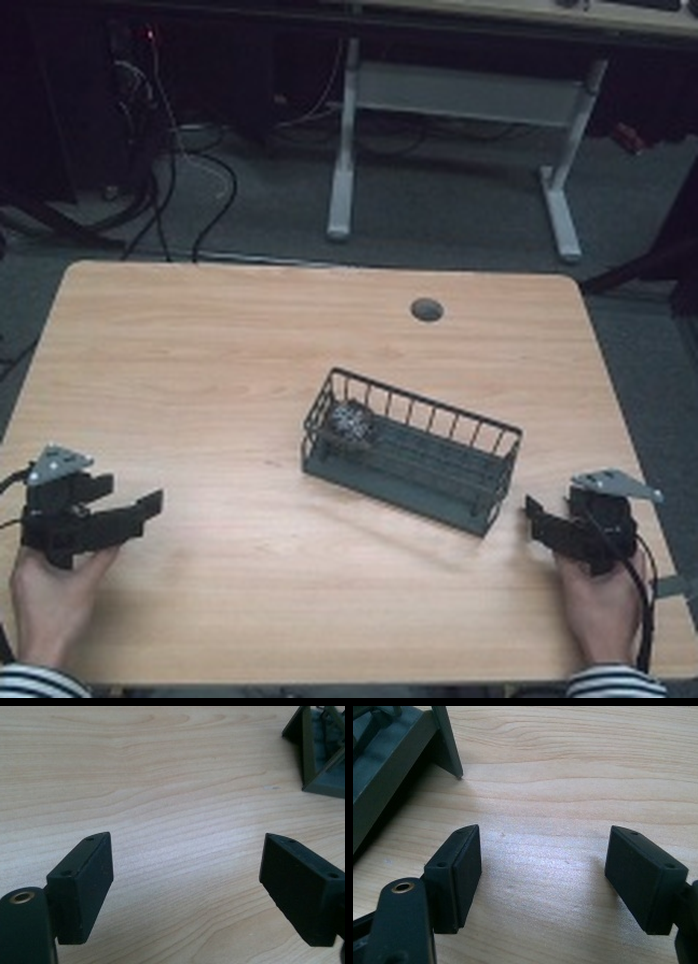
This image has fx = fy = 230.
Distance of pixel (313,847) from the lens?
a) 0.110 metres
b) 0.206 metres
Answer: b
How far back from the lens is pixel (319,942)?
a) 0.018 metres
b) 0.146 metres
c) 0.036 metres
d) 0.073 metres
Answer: d
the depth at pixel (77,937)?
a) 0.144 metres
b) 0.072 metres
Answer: b
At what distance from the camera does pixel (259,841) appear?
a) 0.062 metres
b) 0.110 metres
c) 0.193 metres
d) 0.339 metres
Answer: c
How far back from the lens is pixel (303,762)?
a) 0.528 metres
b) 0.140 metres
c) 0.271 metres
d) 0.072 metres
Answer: c
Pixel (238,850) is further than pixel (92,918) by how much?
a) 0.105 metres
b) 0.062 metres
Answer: a
